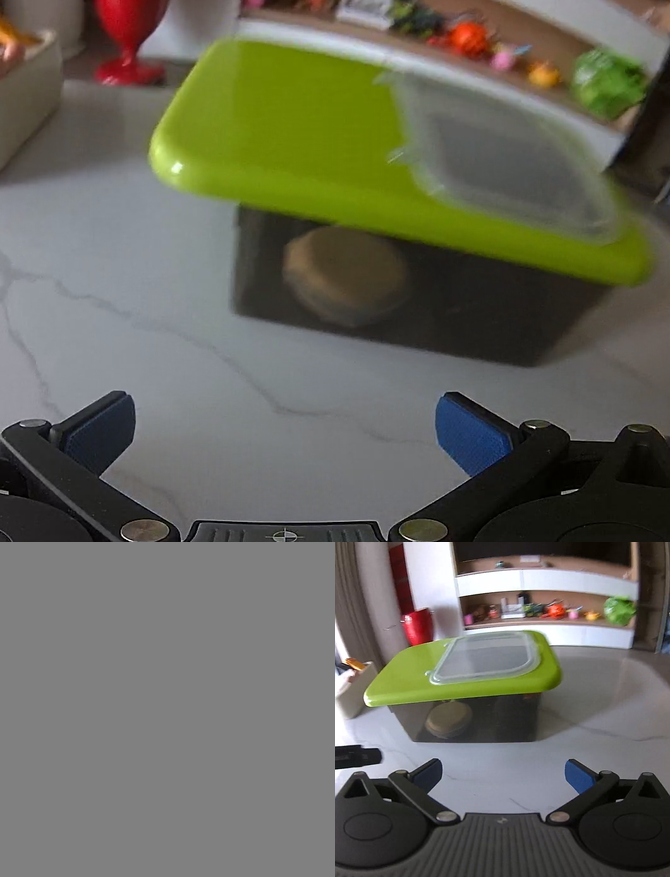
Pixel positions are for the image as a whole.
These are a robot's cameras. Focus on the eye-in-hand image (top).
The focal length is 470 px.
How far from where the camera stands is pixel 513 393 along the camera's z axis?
38.1cm

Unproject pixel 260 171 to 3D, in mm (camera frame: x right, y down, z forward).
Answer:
(-41, -56, 257)

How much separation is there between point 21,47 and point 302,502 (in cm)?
51.3

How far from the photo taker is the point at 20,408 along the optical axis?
0.846 ft

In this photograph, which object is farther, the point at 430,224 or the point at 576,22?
the point at 576,22

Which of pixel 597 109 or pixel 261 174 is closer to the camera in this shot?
pixel 261 174

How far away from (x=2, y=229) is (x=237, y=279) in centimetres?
24.1

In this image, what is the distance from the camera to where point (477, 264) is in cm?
30.3

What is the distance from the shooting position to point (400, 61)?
1.656m

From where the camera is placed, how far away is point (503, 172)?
1.052 ft

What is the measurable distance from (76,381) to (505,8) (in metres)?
2.064

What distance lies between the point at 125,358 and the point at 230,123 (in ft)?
0.590

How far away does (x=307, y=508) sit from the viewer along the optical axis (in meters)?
0.271

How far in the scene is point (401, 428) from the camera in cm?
33.1

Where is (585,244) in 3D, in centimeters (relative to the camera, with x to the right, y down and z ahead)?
(17.3, -1.9, 29.4)

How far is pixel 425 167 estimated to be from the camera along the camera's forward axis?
0.289 meters

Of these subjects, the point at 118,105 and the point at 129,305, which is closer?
the point at 129,305
